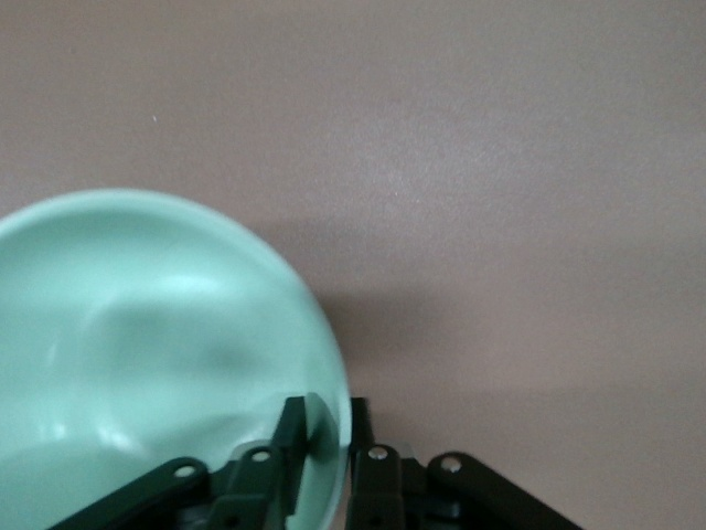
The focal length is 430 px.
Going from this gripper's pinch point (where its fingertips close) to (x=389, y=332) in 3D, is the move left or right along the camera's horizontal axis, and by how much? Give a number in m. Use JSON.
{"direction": "right", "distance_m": 0.024}

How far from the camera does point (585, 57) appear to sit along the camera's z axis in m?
0.162

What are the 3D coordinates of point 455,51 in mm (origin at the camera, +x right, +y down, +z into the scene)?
(38, -82, 161)

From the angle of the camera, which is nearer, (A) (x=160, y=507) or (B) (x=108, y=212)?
(A) (x=160, y=507)

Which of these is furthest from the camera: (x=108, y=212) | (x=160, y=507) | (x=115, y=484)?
(x=115, y=484)

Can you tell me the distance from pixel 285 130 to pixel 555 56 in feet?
0.351

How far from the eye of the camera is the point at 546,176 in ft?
0.535

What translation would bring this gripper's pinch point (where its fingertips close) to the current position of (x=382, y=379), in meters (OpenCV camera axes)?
(0.021, -0.016, 0.001)

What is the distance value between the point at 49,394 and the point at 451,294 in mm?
154

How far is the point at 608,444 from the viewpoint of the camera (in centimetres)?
16.5

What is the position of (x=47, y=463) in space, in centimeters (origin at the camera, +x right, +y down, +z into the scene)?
(-11.1, 7.1, 15.2)

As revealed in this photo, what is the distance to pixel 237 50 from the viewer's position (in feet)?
0.526

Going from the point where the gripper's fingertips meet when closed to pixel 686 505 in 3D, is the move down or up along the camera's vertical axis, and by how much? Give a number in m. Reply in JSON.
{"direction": "down", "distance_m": 0.033}

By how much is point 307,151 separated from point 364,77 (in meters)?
0.036

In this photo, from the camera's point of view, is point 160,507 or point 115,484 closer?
point 160,507

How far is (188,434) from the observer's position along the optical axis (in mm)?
164

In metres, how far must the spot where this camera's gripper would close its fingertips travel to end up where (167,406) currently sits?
0.062

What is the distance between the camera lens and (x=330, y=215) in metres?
0.163

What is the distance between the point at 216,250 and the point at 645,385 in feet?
0.560

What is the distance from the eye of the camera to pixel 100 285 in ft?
0.494

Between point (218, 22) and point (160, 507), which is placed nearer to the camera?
point (160, 507)

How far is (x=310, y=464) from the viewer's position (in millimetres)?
142

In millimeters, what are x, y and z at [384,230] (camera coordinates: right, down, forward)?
(11, -14, 163)

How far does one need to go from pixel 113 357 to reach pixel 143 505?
0.080 m

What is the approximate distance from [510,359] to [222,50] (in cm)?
16.1

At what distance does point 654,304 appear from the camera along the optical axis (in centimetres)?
16.4

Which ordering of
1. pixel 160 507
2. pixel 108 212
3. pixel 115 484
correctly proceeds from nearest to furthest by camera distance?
pixel 160 507 < pixel 108 212 < pixel 115 484
